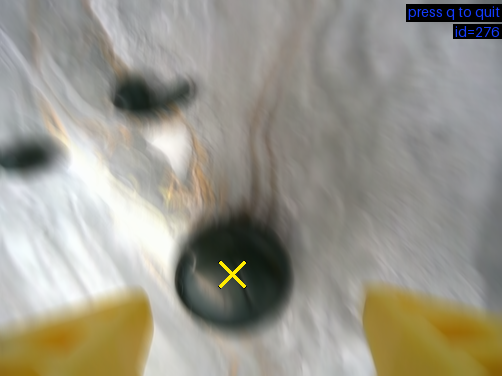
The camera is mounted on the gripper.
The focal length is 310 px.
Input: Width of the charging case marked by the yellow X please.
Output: 0.048 meters.
